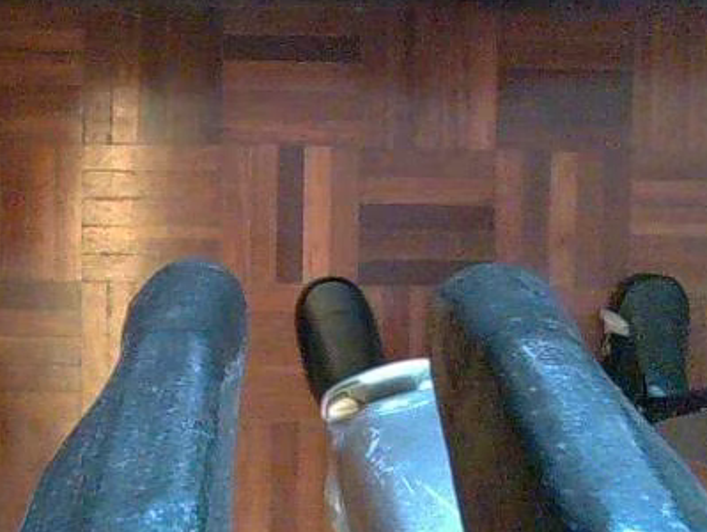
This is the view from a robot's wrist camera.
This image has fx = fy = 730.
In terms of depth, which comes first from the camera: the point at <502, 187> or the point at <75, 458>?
point at <75, 458>
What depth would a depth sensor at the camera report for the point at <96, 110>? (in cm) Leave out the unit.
63.8
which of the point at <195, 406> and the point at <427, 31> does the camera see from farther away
point at <427, 31>
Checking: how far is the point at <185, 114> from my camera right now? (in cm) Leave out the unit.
64.9
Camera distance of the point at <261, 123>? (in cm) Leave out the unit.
65.9
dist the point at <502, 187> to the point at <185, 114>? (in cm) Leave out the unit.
30.5
